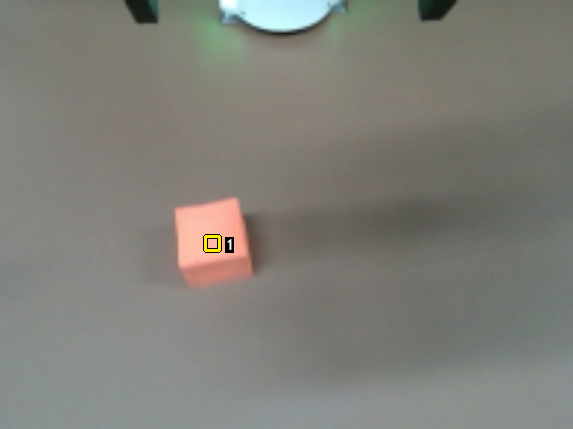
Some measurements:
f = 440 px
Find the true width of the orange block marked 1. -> about 0.065 meters
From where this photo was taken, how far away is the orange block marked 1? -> about 0.404 meters
